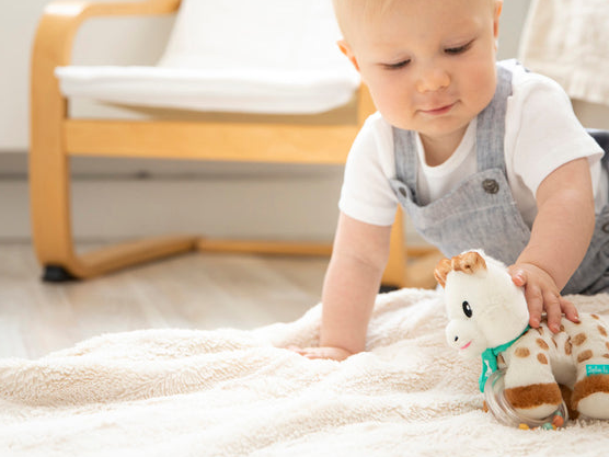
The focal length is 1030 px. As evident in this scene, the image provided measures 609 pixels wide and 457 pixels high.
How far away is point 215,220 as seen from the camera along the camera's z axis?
235cm

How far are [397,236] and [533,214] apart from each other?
0.50 meters

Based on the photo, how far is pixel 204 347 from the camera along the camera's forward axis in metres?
1.02

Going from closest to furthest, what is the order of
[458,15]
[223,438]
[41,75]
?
[223,438] < [458,15] < [41,75]

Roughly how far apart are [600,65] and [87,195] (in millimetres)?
1311

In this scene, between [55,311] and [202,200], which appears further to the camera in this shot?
[202,200]

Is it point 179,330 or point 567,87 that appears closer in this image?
point 179,330

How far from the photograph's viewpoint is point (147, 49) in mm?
2295

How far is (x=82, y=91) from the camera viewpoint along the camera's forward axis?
1681 mm

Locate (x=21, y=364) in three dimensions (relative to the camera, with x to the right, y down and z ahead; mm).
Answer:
(-249, 119, 909)

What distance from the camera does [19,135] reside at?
2204 millimetres

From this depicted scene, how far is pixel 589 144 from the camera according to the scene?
1.00m

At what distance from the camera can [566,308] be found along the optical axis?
861mm

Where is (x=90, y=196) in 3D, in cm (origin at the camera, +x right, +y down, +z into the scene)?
(-48, -7, 230)

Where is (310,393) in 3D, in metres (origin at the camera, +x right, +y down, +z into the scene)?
(0.01, 0.14, 0.89)

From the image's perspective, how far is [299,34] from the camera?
208cm

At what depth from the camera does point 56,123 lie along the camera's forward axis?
5.68 feet

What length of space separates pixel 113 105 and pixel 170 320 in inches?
19.0

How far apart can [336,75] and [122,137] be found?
15.7 inches

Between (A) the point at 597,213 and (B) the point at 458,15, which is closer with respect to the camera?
(B) the point at 458,15

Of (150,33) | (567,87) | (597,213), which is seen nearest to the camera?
(597,213)

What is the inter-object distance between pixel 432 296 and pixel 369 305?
0.47 feet

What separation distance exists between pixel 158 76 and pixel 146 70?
4cm
